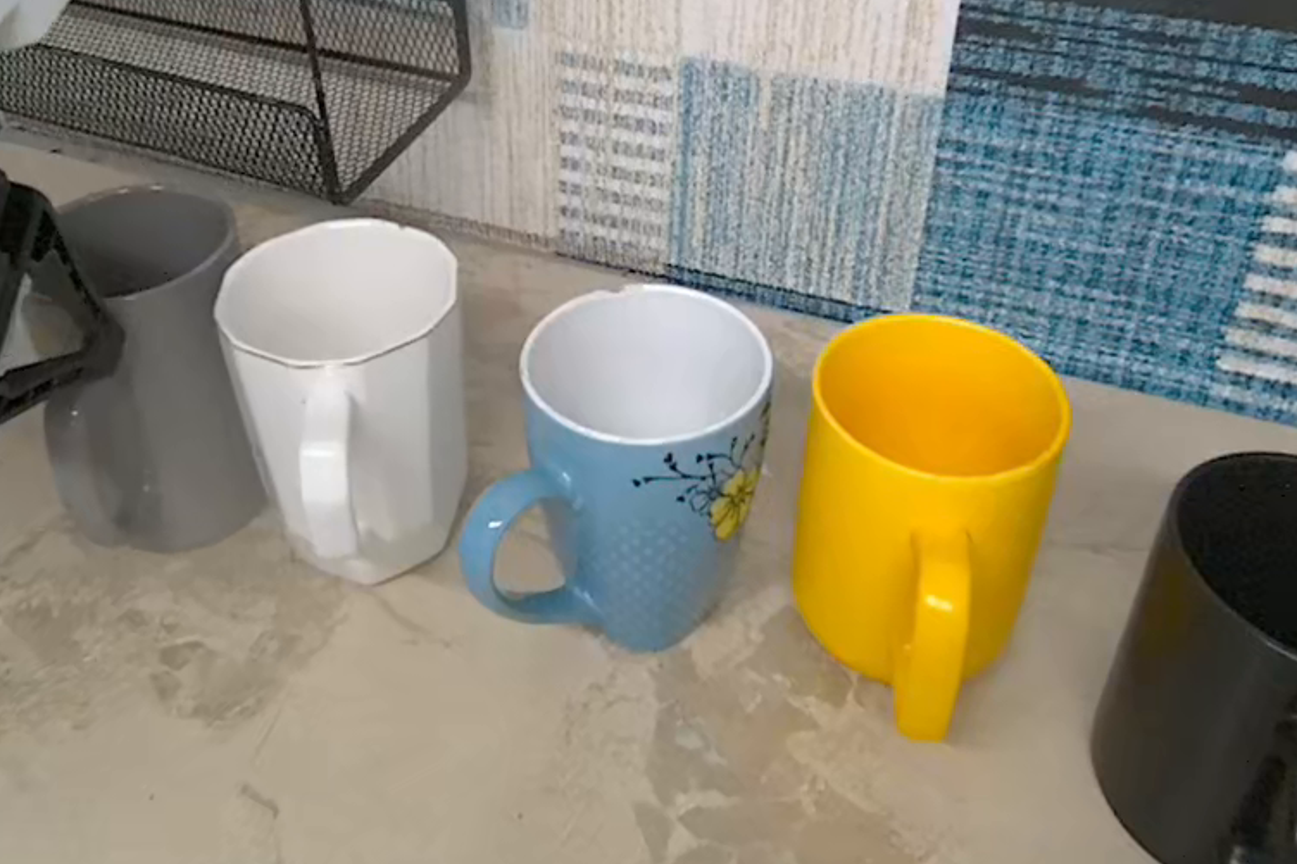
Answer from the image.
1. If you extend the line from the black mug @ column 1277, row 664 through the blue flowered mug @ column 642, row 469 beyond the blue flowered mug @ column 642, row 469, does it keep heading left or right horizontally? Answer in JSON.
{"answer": "left"}
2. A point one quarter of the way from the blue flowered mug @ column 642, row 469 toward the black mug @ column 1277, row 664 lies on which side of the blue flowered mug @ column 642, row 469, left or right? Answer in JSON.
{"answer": "right"}
